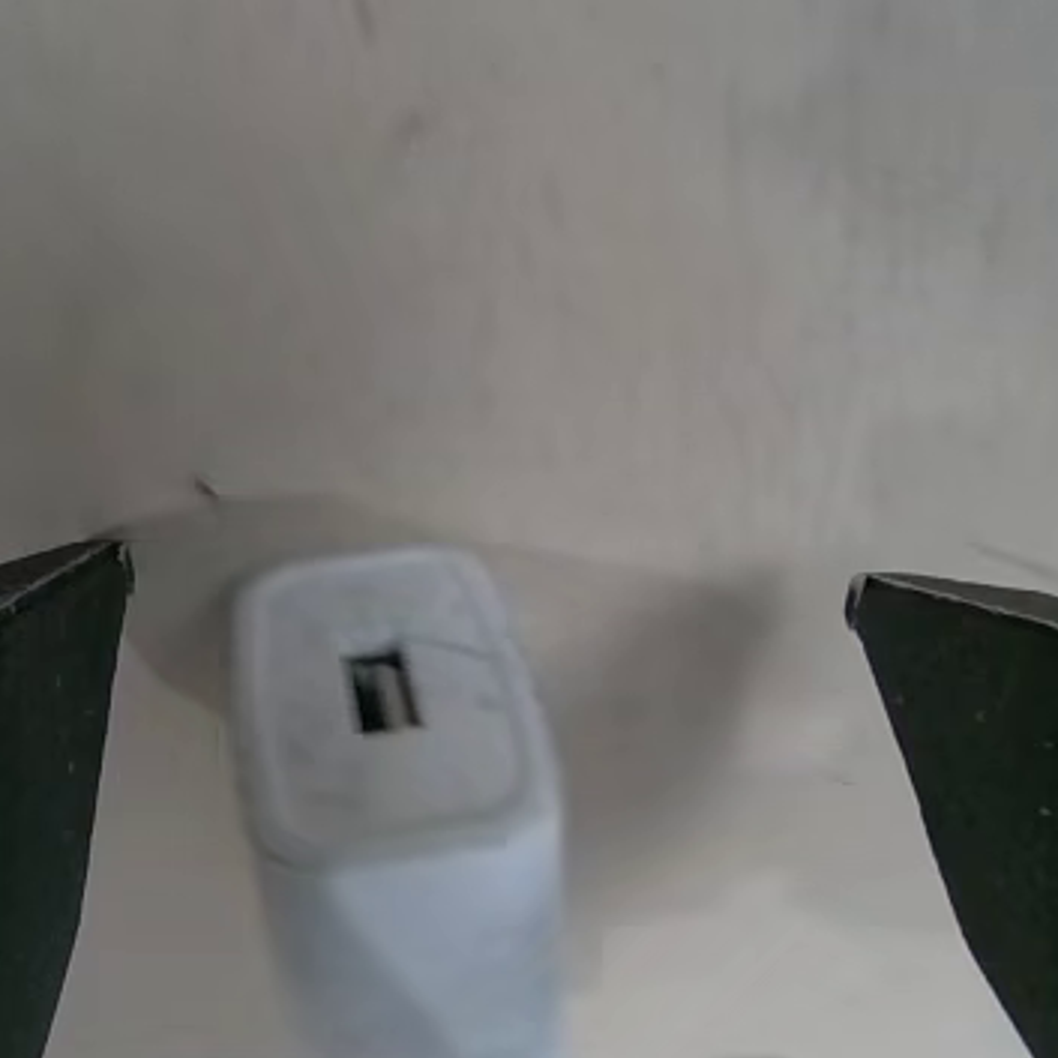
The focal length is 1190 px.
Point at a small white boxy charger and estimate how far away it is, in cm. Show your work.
Location: (394, 741)
Opposite edges: (261, 882), (558, 841)
Size in the image = √((558 − 261)² + (882 − 841)²) = 300 px
Actual size ≈ 2.2 cm
Distance = focal length × actual size ÷ size in the image = 1190 × 2.2 ÷ 300 = 8.7 cm
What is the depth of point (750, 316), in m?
0.10
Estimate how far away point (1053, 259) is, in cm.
10.3
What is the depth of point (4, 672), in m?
0.07
